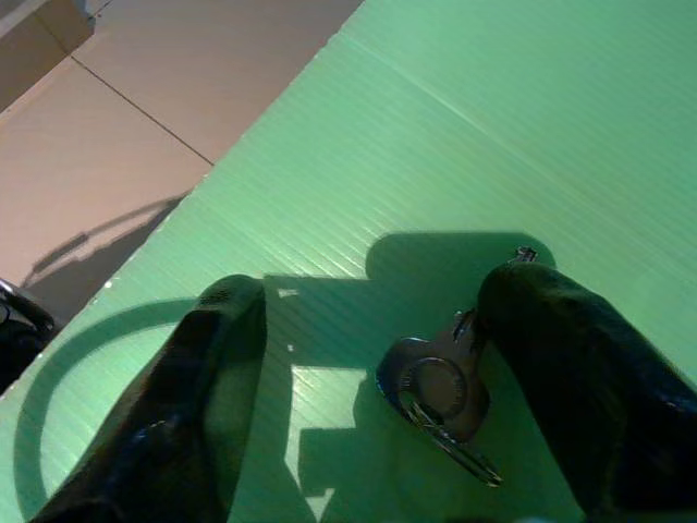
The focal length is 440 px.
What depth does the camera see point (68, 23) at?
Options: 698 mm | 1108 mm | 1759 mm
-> 698 mm
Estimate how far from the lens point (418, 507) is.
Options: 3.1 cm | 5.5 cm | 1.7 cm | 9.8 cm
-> 9.8 cm
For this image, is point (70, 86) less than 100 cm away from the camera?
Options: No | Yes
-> Yes
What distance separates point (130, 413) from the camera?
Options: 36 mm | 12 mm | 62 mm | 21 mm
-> 62 mm
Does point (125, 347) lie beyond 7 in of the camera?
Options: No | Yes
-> No
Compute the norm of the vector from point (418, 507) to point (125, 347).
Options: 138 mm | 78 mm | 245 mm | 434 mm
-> 78 mm
